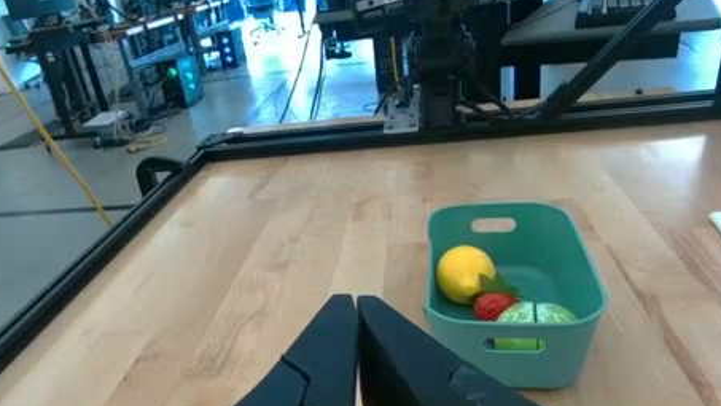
### A hand reaching in from which edge of the photo is more likely to knock the red strawberry near (x=492, y=301), right or left?
right

### Of the two sideways gaps around the red strawberry near (x=492, y=301), is the gap to the left border the smaller one?
no

